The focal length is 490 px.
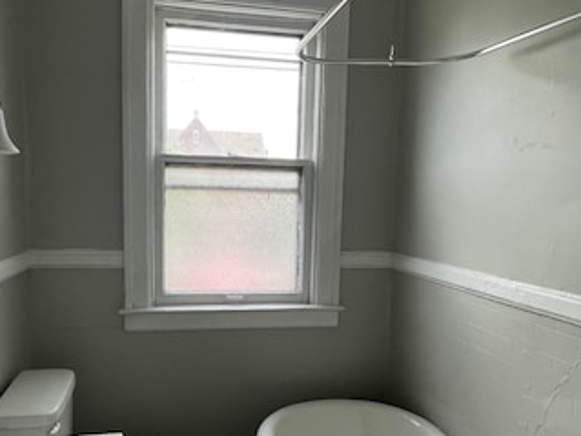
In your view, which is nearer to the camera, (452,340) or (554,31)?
(554,31)

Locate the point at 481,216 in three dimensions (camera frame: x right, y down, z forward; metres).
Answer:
(0.67, 0.00, 1.81)

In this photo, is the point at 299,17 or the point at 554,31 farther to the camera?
the point at 299,17

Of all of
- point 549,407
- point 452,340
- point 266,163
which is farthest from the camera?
point 266,163

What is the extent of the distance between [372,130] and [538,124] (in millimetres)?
902

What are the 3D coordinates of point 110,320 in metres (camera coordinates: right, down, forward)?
(-0.79, 0.45, 2.08)

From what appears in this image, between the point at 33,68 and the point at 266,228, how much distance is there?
1190 millimetres

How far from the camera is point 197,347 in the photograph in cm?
216

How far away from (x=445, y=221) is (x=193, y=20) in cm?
138

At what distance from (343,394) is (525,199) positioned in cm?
127

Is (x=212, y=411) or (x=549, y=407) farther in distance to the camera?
(x=212, y=411)

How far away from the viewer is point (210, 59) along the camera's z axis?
2.24 metres

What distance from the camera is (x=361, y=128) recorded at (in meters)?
2.37

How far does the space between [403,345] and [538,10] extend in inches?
55.5

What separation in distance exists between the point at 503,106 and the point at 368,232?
865 millimetres

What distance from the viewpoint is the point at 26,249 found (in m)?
1.96

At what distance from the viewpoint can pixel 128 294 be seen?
208 centimetres

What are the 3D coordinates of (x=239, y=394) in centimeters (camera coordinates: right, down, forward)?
(-24, 82, 221)

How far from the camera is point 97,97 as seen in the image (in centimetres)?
205

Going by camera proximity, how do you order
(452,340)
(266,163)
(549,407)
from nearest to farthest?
(549,407) → (452,340) → (266,163)

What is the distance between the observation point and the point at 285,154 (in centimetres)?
234

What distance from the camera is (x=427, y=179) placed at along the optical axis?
2177mm

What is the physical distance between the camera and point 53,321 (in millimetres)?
2017
